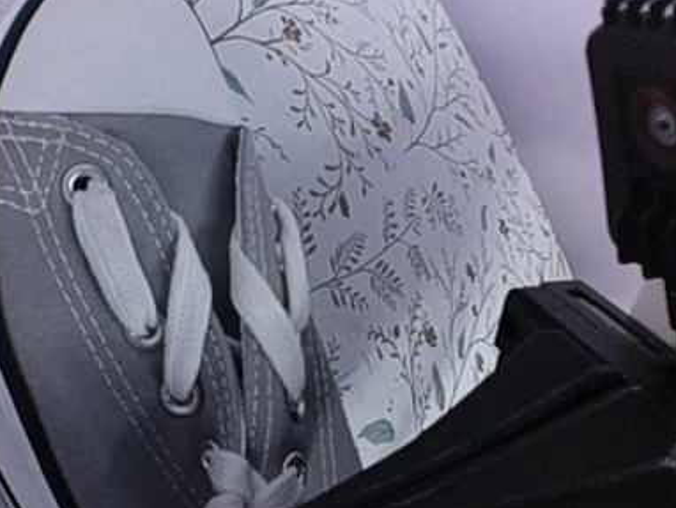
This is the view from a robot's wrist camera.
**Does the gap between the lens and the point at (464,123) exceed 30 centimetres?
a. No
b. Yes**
b

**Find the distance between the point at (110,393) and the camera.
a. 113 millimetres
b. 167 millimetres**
a

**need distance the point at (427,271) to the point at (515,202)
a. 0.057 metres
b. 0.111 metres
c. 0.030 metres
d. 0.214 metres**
d

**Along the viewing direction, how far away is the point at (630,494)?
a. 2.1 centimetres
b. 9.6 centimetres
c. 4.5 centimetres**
b

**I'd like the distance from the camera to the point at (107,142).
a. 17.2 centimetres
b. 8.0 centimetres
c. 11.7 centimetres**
c

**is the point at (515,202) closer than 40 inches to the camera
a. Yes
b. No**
a

